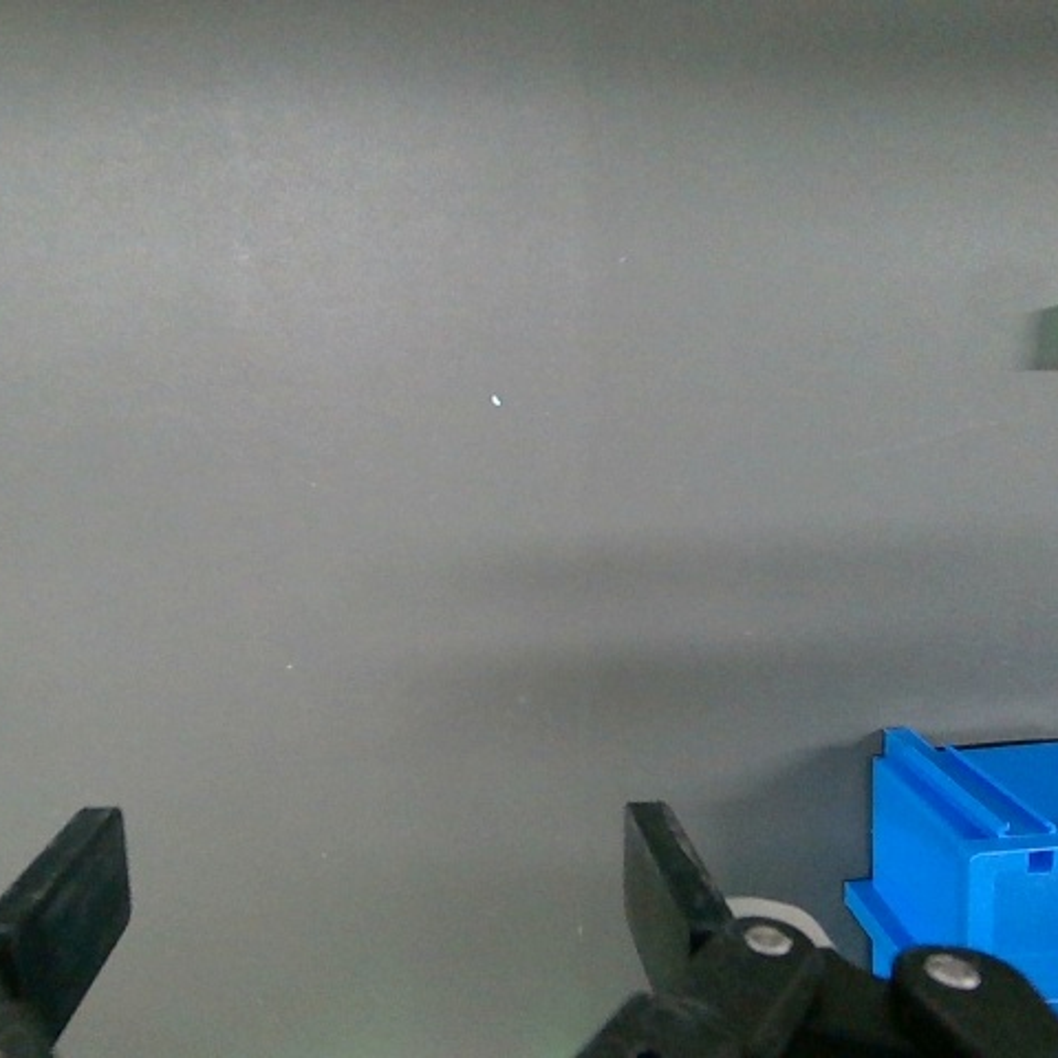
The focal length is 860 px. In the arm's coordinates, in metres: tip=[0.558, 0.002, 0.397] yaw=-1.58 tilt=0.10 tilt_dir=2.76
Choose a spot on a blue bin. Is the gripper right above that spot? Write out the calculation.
Blue bin: at (1001, 843)
Where the gripper would land: (438, 523)
Offset right in the picture: about 0.290 m
Offset up in the picture: about -0.148 m
Picture right, in the arm's axes = (cos(yaw), sin(yaw)) = (cos(-1.58), sin(-1.58)) = (-0.009, -1.000)
Picture up, in the arm's axes = (-sin(yaw), cos(yaw)) = (1.000, -0.009)
Move = offset right * picture right + offset up * picture up = 0.290 * (-0.009, -1.000) + (-0.148) * (1.000, -0.009) = (-0.151, -0.289) m
Target = tip + move = (0.558, 0.002) + (-0.151, -0.289) = (0.407, -0.287) m
Length of the move = sqrt((-0.151)^2 + (-0.289)^2) = 0.326 m
Lined up (within 0.02 m)? 0.326 >= 0.02, so no
